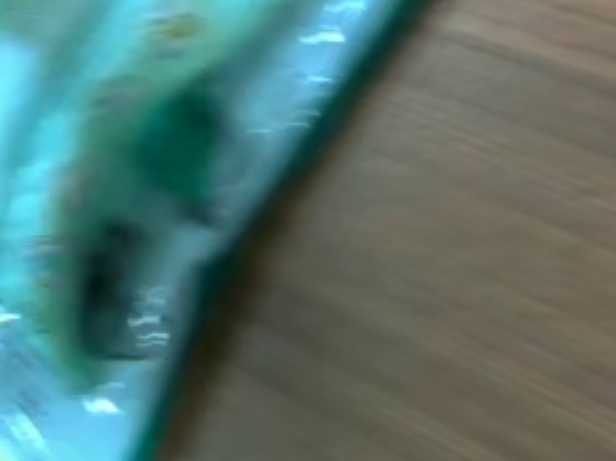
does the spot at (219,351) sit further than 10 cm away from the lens yes
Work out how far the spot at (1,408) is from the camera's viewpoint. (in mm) Maybe 208 mm.
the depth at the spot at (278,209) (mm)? 191 mm.
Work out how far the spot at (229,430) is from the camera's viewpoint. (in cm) 19.9 cm, roughly.
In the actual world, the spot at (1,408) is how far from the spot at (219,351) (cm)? About 6.5 cm.
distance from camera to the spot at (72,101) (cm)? The depth is 15.4 cm.
